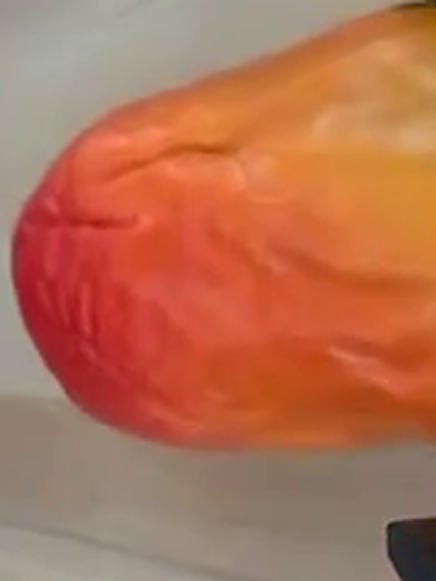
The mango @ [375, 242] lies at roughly 9.3 cm from the camera.
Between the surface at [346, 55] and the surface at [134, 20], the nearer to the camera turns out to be the surface at [346, 55].
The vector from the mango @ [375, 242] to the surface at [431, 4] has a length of 3.0 cm.
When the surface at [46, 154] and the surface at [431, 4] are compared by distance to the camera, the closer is the surface at [431, 4].
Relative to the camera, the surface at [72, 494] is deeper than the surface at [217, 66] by 4.0 cm.
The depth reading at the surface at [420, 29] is 9.9 cm.
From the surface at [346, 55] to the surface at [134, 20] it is 11.6 cm.
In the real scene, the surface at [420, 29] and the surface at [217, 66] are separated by 9.2 cm, point to point.
